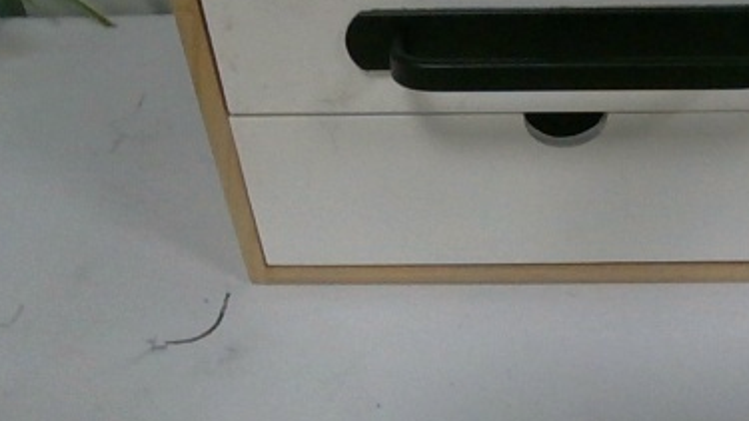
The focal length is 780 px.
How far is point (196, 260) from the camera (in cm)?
44.0
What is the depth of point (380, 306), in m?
0.42
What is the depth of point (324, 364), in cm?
40.2
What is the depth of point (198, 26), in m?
0.34
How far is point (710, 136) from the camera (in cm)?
37.8
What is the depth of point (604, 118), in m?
0.37
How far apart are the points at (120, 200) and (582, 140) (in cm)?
31.9
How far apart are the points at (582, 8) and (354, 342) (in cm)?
21.5
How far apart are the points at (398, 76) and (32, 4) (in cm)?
49.1
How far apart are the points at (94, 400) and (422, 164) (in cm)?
20.5
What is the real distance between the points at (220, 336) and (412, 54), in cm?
19.6
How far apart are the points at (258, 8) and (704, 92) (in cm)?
20.3
